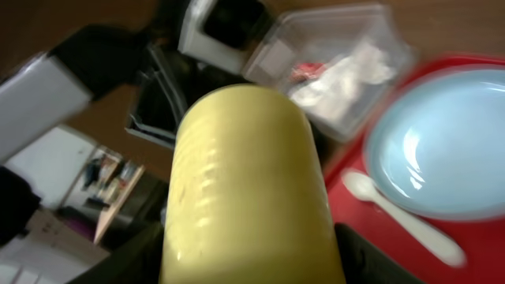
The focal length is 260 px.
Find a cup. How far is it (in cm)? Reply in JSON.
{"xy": [245, 181], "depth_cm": 8.2}
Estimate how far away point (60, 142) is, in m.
2.392
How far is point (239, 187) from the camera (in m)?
0.081
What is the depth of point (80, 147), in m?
2.462
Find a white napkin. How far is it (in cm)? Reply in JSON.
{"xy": [347, 66], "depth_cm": 44.0}
